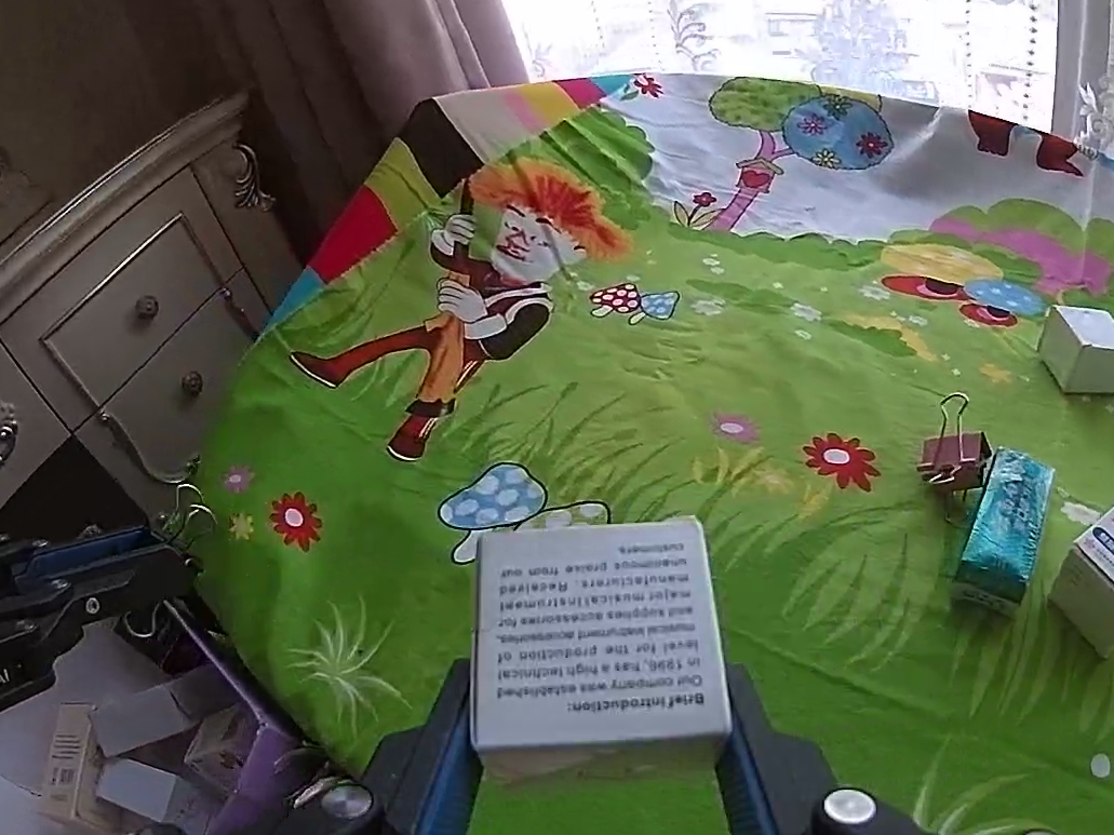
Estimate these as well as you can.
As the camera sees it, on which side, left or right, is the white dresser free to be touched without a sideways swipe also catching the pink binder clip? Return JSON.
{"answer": "left"}

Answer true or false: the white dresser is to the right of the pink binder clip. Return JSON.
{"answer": "false"}

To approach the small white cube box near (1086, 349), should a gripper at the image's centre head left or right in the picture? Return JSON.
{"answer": "right"}

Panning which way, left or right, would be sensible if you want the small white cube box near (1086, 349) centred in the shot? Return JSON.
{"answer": "right"}

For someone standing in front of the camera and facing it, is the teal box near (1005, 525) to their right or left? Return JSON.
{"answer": "left"}

